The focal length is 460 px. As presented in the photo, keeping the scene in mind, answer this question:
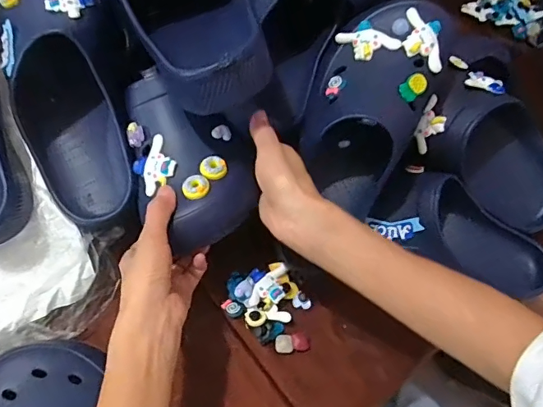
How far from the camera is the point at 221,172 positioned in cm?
42.4

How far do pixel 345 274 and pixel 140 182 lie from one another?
213 millimetres

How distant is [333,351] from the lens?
0.471 metres

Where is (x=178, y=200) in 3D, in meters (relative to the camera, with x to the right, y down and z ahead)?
(-0.083, -0.002, 0.414)

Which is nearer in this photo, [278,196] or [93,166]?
[278,196]

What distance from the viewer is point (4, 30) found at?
18.52 inches

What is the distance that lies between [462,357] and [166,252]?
0.847 feet

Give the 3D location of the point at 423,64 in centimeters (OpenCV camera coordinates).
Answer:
(14.6, -13.3, 44.6)

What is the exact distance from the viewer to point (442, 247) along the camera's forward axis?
470 millimetres

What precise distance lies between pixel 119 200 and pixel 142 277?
13.0cm

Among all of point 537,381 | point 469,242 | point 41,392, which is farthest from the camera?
point 469,242

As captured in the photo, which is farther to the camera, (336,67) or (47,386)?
(336,67)

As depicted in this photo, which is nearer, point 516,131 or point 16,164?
point 16,164

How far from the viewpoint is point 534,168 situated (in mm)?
531

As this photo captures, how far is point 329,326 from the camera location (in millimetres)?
486

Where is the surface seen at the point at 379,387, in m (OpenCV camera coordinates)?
(0.109, 0.186, 0.454)

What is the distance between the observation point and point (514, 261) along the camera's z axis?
50.3 centimetres

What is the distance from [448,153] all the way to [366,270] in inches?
7.89

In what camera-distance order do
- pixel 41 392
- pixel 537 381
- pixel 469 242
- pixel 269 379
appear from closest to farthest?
1. pixel 537 381
2. pixel 41 392
3. pixel 269 379
4. pixel 469 242

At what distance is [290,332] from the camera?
0.476m

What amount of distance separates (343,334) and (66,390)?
0.272 metres

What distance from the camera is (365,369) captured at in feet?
1.519

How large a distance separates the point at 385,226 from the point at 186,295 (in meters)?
0.219
